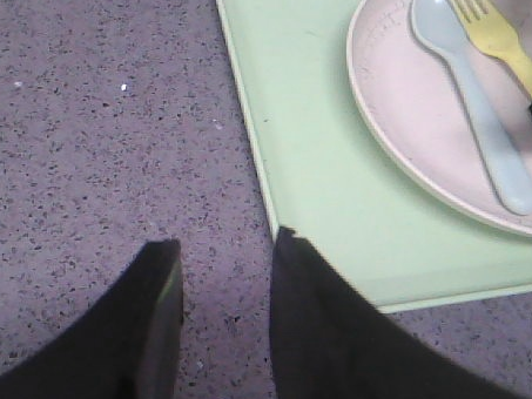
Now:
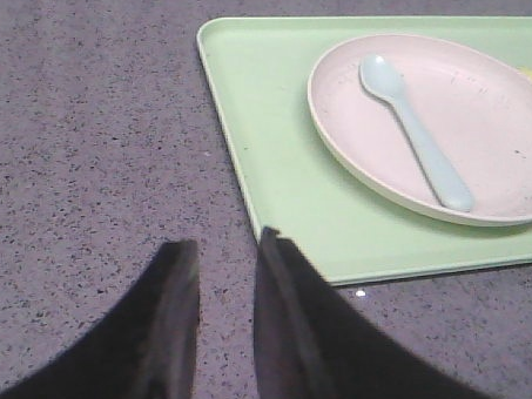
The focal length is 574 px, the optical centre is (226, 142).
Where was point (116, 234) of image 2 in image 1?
[107, 241]
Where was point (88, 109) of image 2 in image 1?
[73, 63]
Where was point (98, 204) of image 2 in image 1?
[84, 199]
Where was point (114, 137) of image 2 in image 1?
[105, 103]
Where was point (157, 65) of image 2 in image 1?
out of view
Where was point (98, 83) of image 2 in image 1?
[84, 25]
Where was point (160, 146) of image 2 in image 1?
[161, 115]
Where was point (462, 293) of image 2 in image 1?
[516, 319]
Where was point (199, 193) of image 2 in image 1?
[207, 182]
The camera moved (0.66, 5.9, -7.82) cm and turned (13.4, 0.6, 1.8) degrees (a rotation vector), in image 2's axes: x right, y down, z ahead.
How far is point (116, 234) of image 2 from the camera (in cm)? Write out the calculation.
In image 1: (107, 241)
Lens distortion: small
Without the rotation = (107, 241) rotated by (-13.4, -0.6, -1.8) degrees = (97, 392)
Disparity in y = 392 − 234 = 158 px
Pixels from centre = 392 − 142 = 250 px
Depth = (focal length × move down − pixels from centre × move ahead) ÷ disparity = (574 × 5.9 − 250 × (-7.82)) ÷ 158 = (3386.6 − (-1955)) ÷ 158 = 5341.6 ÷ 158 = 33.8 cm
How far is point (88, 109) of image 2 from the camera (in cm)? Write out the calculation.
In image 1: (73, 63)
Lens distortion: small
Without the rotation = (73, 63) rotated by (-13.4, -0.6, -1.8) degrees = (67, 203)
Disparity in y = 203 − 109 = 94 px
Pixels from centre = 203 − 142 = 61 px
Depth = (focal length × move down − pixels from centre × move ahead) ÷ disparity = (574 × 5.9 − 61 × (-7.82)) ÷ 94 = (3386.6 − (-477.02)) ÷ 94 = 3863.62 ÷ 94 = 41.1 cm
